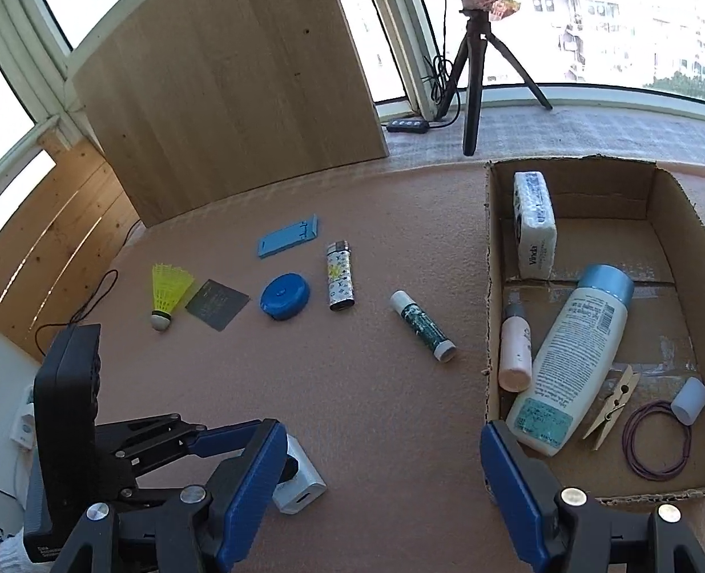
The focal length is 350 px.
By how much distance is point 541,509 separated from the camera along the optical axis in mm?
58

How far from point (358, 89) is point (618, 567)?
53.8cm

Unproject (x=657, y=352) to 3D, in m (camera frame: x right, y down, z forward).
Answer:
(0.214, 0.039, 0.176)

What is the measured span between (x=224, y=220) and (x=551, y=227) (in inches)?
18.46

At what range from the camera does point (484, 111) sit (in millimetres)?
481

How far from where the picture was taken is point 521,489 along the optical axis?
0.221 ft

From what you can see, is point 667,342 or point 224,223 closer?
point 667,342

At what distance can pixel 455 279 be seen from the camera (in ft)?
0.948

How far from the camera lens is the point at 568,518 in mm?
55

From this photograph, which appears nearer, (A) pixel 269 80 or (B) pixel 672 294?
(B) pixel 672 294

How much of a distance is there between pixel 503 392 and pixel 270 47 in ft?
1.607

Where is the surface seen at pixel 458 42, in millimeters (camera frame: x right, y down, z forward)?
(144, -371, 416)

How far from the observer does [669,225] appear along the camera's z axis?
0.672ft

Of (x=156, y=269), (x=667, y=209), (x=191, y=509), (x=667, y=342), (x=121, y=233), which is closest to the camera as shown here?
(x=191, y=509)

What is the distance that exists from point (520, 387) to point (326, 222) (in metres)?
0.296

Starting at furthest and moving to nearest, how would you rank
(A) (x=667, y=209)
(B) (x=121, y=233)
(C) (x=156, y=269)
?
(B) (x=121, y=233) → (C) (x=156, y=269) → (A) (x=667, y=209)

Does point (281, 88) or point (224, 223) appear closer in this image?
point (281, 88)

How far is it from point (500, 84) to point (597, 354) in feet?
1.642

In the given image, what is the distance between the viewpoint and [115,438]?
182 mm

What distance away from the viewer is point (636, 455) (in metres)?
0.142

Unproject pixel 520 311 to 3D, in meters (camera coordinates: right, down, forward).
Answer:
(0.118, 0.015, 0.228)

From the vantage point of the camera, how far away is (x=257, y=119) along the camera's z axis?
47.5cm

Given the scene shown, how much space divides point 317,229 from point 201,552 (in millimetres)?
375
